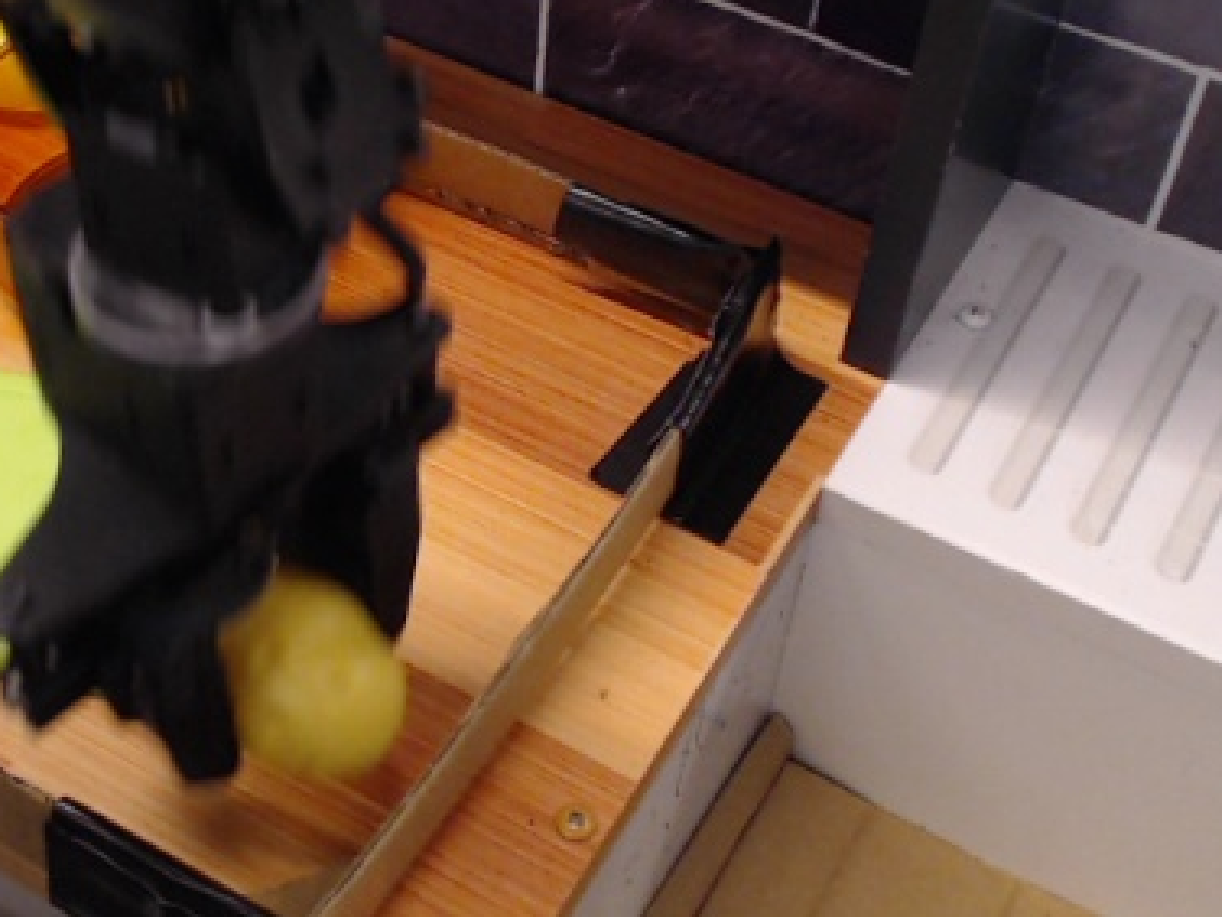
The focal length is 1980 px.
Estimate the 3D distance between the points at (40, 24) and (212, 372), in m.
0.057
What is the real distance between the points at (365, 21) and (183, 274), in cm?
4.7
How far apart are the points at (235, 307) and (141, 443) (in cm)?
4.5
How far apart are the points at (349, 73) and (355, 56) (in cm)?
0.2
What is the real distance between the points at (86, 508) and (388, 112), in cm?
8.8
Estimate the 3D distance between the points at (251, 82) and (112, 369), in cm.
7.8
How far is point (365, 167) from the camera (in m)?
0.295
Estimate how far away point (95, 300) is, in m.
0.301
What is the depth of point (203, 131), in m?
0.275
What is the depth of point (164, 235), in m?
0.288
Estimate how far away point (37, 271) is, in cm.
31.9
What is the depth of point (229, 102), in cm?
28.0
